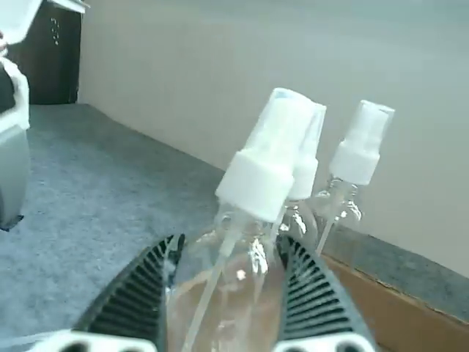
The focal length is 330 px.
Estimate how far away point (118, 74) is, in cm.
55.8
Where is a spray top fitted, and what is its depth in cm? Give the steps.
Location: (354, 163)
Endpoints: (346, 181), (379, 104)
Size in pixels = √((379 − 346)² + (181 − 104)²) = 84 px
True size ≈ 4.3 cm
Distance = focal length × true size / size in pixels = 330 × 4.3 / 84 = 16.9 cm
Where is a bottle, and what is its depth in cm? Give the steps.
Location: (338, 213)
Endpoints: (327, 254), (367, 101)
Size in pixels = √((367 − 327)² + (254 − 101)²) = 158 px
True size ≈ 8.6 cm
Distance = focal length × true size / size in pixels = 330 × 8.6 / 158 = 18.0 cm
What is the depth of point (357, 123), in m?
0.17
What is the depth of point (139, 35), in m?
0.52
